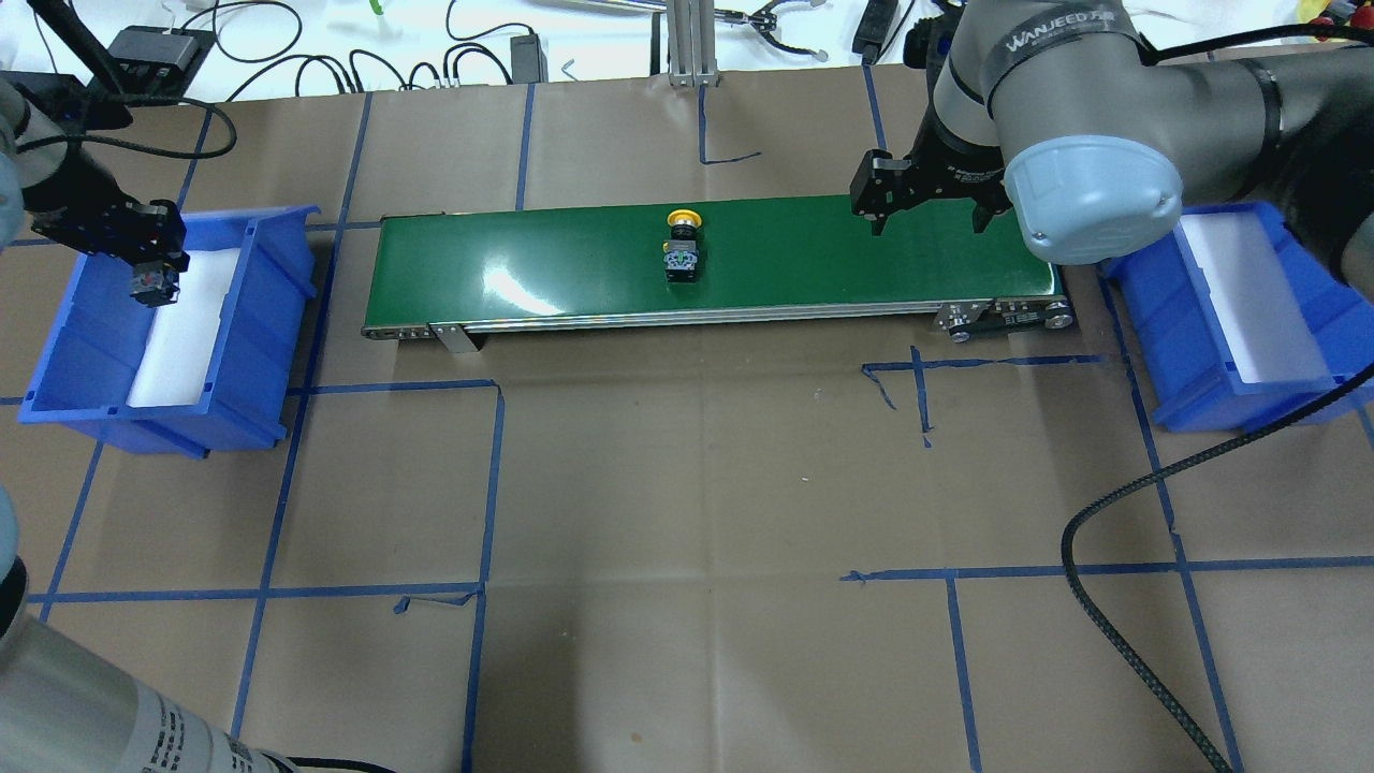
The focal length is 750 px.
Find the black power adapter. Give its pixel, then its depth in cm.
(529, 61), 120.9 cm
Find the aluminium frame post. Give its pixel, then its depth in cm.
(692, 64), 103.8 cm
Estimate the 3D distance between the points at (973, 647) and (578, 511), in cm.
43.1
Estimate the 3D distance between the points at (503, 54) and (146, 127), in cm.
53.4
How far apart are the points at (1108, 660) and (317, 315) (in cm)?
97.6
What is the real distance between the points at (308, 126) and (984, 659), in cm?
112.2
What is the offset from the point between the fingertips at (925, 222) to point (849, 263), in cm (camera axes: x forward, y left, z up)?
17.2, 3.4, -0.9
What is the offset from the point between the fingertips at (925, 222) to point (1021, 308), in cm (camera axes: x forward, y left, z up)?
14.8, -15.3, -6.4
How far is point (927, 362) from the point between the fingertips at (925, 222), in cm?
23.2
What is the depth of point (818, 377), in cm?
87.6
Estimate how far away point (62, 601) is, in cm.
81.4
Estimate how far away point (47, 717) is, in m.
0.322
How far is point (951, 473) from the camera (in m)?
0.824
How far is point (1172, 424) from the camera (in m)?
0.818
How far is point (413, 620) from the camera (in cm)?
78.6
